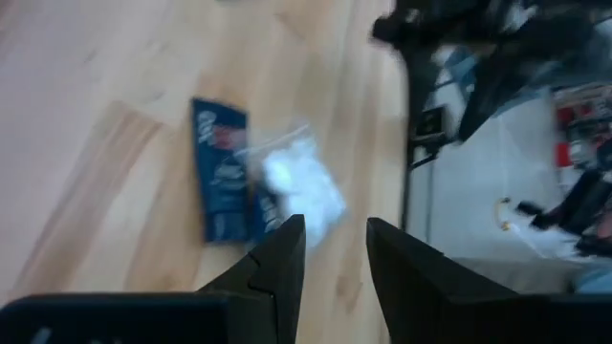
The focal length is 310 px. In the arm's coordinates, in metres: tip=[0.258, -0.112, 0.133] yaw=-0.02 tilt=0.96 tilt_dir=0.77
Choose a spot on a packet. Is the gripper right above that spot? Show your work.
Packet: pixel (220, 172)
Spot straight below the gripper: (179, 243)
Error right in the picture ≈ 0.012 m
Error up in the picture ≈ 0.045 m
Picture right, in the arm's axes = (cos(yaw), sin(yaw)) = (cos(-0.02), sin(-0.02)) = (1.000, -0.020)
Picture up, in the arm's axes = (-sin(yaw), cos(yaw)) = (0.020, 1.000)
Move = error right · picture right + error up · picture up = 0.012 · (1.000, -0.020) + 0.045 · (0.020, 1.000) = (0.013, 0.045) m
New position = tip + move = (0.258, -0.112) + (0.013, 0.045) = (0.271, -0.067) m
Length of the move = √(0.013² + 0.045²) = 0.047 m
Lined up (within 0.02 m)? 0.047 ≥ 0.02, so no
